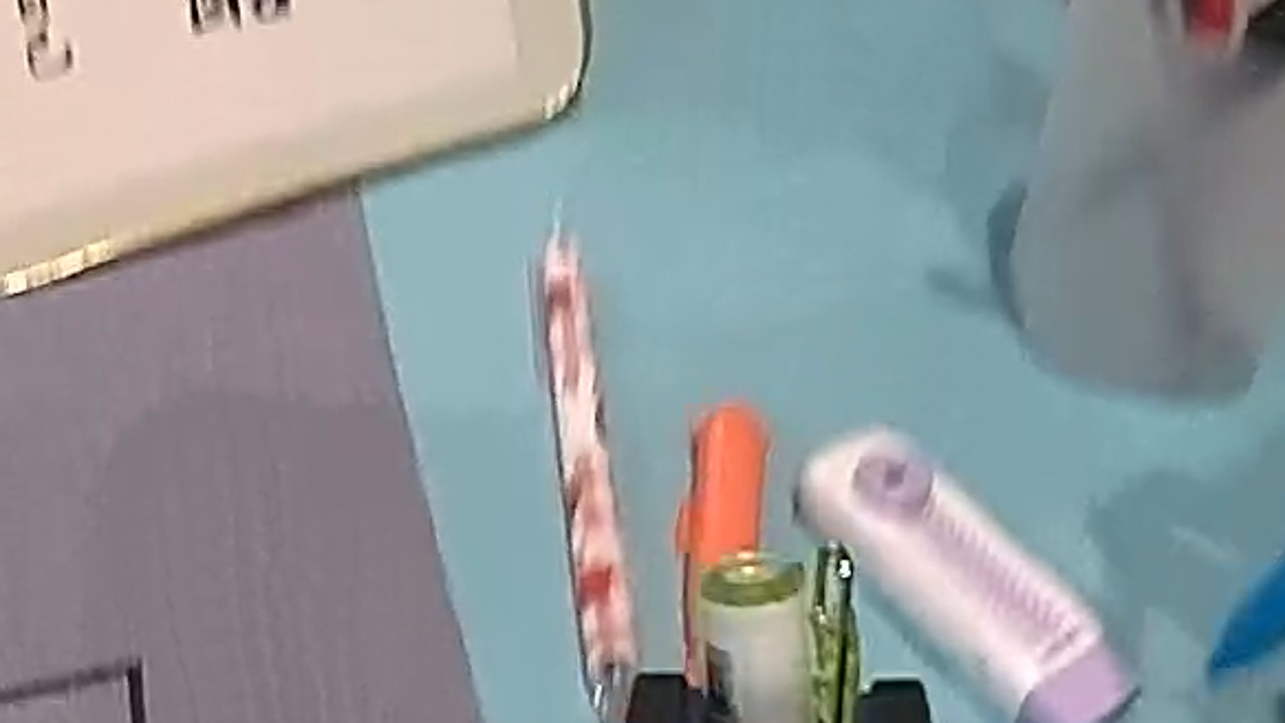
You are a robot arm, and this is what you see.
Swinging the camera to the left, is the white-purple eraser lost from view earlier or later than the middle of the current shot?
earlier
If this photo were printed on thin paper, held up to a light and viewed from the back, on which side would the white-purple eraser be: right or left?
left
